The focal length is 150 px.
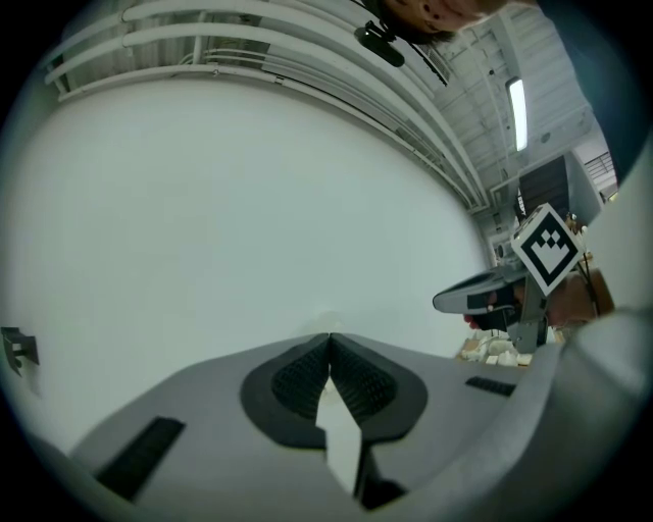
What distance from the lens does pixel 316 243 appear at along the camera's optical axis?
497mm

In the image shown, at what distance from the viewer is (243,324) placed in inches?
13.13

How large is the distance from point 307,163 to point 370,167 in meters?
0.44

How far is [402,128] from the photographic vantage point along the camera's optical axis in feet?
3.40

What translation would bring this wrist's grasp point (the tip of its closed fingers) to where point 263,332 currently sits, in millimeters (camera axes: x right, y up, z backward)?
(-165, -129, -241)

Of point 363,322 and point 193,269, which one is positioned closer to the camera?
point 193,269

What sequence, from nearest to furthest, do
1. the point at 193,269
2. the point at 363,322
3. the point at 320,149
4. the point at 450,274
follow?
the point at 193,269 → the point at 363,322 → the point at 320,149 → the point at 450,274

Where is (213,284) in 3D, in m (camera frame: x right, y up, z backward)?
(-0.272, -0.060, -0.323)

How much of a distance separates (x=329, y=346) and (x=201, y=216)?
452 millimetres

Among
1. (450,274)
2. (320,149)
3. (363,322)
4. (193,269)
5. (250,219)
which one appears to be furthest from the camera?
(450,274)

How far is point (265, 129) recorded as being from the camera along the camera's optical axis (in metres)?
0.52

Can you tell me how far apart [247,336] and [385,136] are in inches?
67.91

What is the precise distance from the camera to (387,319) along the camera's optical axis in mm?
561

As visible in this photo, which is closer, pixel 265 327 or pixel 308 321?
pixel 265 327

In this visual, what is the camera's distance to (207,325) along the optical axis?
0.29 metres

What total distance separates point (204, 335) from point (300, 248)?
0.35 meters

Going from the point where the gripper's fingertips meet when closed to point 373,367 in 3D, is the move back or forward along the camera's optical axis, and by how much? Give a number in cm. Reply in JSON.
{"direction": "back", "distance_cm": 4.5}

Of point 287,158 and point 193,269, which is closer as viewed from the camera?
point 193,269

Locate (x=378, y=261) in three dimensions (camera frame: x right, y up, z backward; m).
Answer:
(0.213, -0.005, -0.616)

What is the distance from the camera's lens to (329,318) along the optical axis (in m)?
0.45

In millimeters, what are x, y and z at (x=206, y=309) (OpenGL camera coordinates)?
(-282, -116, -301)

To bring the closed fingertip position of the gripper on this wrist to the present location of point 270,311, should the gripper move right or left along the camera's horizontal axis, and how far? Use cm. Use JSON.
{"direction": "left", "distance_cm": 15.1}

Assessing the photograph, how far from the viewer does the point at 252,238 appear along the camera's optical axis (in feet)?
1.31

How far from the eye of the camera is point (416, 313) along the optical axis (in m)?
0.67

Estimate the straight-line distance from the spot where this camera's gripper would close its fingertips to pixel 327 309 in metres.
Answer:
0.36

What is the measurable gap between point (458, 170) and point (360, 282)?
207.0 centimetres

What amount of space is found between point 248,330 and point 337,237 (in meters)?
0.40
